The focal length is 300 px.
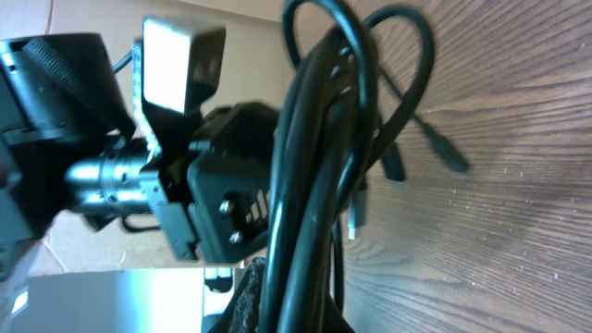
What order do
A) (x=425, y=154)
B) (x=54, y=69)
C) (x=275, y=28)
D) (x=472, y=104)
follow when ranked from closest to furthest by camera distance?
(x=54, y=69) → (x=472, y=104) → (x=425, y=154) → (x=275, y=28)

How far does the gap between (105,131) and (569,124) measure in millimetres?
299

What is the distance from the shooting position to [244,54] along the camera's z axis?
949 mm

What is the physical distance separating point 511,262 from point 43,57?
0.34 metres

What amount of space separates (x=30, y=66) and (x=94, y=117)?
4.0 centimetres

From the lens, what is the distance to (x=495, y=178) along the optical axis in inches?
9.38

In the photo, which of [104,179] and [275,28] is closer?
[104,179]

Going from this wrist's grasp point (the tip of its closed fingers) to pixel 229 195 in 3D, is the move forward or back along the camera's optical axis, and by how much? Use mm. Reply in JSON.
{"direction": "forward", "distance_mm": 59}

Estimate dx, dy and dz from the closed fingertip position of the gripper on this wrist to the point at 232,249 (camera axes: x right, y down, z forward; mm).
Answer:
(-33, 11, 70)

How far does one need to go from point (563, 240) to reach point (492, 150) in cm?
8.0

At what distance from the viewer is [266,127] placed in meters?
0.21

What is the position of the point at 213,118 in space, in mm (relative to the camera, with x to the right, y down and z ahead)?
(-52, -30, 193)

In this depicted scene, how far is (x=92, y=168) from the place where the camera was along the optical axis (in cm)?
19.5

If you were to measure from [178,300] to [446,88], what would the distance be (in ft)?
12.79

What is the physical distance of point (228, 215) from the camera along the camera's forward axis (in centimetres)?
15.6

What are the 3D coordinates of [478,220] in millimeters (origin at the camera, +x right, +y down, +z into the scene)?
(156, 47, 252)

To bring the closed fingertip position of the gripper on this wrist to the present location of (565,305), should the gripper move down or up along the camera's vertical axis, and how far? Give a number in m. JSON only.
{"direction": "down", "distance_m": 0.055}

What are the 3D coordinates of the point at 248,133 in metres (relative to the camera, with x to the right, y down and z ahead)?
(-0.031, -0.021, 0.205)

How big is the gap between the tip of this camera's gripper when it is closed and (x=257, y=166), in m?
0.07

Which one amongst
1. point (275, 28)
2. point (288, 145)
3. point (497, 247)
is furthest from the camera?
point (275, 28)

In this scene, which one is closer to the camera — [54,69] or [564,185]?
[54,69]

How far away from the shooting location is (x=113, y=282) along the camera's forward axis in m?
3.31

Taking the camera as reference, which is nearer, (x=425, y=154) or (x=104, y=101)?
(x=104, y=101)

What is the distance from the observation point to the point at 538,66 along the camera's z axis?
0.21 metres

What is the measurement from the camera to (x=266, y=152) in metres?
0.21

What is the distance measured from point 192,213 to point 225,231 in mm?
20

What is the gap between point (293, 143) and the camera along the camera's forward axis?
0.233 ft
